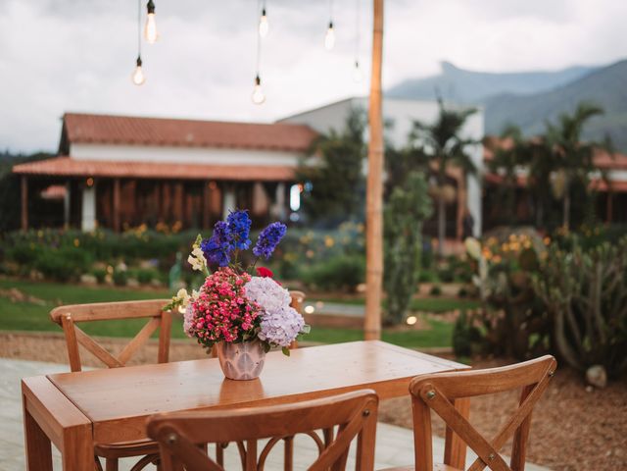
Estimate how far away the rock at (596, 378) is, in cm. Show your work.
Edge pixels: (596, 365), (596, 387)
Physical size ≈ 19.2 cm
Size in the image = 387 - 365 = 22 px
Focal length ≈ 710 px
Depth = focal length · physical size / size in the image = 710 · 19.2 / 22 = 619.6 cm
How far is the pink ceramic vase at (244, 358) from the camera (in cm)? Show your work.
Edge pixels: (217, 356), (266, 356)
Physical size ≈ 20.4 cm
Size in the image = 266 - 217 = 49 px
Depth = focal length · physical size / size in the image = 710 · 20.4 / 49 = 295.6 cm
